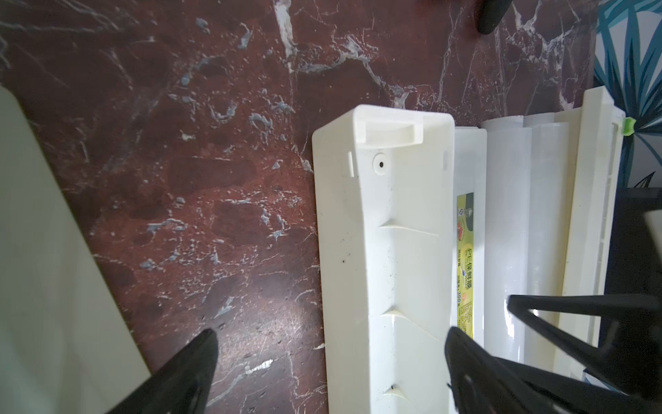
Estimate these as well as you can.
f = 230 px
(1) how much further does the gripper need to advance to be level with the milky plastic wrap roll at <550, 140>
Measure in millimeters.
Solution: 219 millimeters
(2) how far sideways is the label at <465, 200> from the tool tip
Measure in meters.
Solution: Right: 0.140 meters
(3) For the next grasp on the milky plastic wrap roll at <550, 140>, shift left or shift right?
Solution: Right
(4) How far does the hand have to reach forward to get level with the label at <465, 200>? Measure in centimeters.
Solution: 15.4 centimeters
